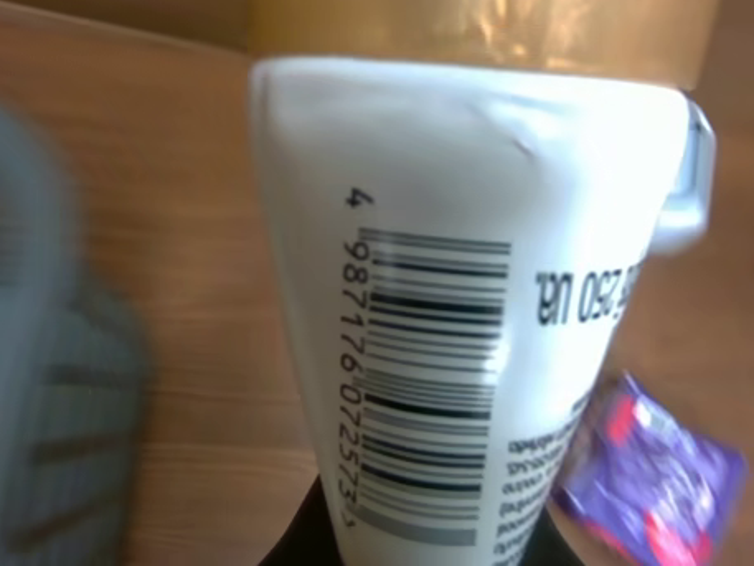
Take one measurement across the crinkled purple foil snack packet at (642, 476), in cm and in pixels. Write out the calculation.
Actual size ≈ 13.5 cm
Edges: (583, 436), (723, 532)
Size in the image = √((723 − 583)² + (532 − 436)²) = 170 px
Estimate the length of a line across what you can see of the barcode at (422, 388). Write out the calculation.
Actual size ≈ 1.5 cm
Edges: (356, 382), (492, 396)
Size in the image = √((492 − 356)² + (396 − 382)²) = 137 px
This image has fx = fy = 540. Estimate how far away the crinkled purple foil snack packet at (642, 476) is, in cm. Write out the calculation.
Depth = focal length × actual size ÷ size in the image = 540 × 13.5 ÷ 170 = 42.9 cm
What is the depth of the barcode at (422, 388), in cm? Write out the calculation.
Depth = focal length × actual size ÷ size in the image = 540 × 1.5 ÷ 137 = 5.9 cm
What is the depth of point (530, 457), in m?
0.063
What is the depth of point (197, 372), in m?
0.465
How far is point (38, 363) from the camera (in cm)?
42.0
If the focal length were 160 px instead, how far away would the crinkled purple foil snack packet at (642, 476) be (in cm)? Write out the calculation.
Depth = focal length × actual size ÷ size in the image = 160 × 13.5 ÷ 170 = 12.7 cm
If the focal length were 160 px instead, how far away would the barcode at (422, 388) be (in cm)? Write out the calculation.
Depth = focal length × actual size ÷ size in the image = 160 × 1.5 ÷ 137 = 1.8 cm
